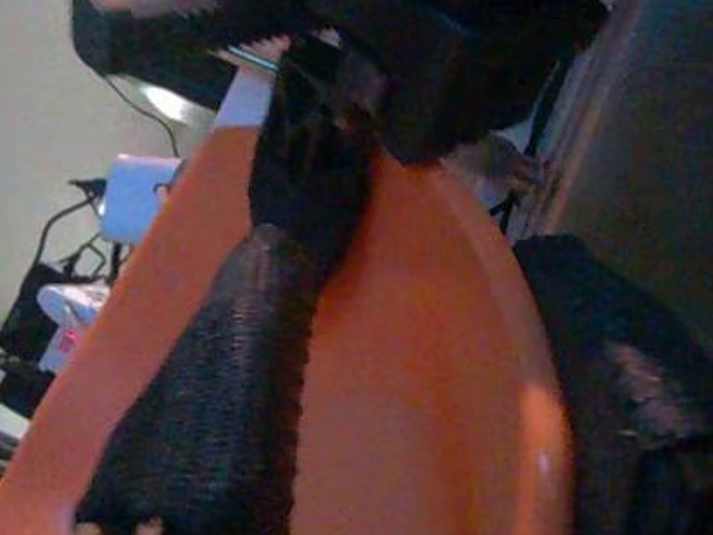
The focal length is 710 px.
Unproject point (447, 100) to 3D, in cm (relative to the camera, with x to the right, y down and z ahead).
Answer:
(1.5, -2.7, 11.2)

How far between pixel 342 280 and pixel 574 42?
7.1 cm

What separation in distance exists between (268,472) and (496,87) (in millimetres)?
79

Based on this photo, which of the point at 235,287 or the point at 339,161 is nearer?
the point at 235,287

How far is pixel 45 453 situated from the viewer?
0.756 ft

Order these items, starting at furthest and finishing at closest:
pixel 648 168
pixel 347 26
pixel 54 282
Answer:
pixel 54 282
pixel 648 168
pixel 347 26

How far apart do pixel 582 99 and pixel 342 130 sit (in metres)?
0.361

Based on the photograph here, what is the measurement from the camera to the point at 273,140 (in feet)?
0.522

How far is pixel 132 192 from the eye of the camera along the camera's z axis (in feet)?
1.644

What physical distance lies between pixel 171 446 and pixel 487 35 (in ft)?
0.242

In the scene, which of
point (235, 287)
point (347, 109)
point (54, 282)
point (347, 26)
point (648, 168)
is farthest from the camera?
point (54, 282)

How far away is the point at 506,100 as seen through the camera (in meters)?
0.123

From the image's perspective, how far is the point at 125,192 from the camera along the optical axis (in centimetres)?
50.2

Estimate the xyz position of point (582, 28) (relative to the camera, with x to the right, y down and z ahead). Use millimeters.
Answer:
(39, -41, 116)

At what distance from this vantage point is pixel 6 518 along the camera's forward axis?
0.225 meters

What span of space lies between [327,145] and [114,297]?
122 mm

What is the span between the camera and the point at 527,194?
482 millimetres

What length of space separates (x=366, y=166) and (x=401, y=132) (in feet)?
0.079

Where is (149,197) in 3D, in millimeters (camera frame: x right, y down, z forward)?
(-147, -50, 499)

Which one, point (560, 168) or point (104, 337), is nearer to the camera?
point (104, 337)

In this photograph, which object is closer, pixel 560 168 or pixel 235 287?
pixel 235 287

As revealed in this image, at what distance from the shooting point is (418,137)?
0.393 feet

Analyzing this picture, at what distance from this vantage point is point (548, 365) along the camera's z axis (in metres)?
0.077
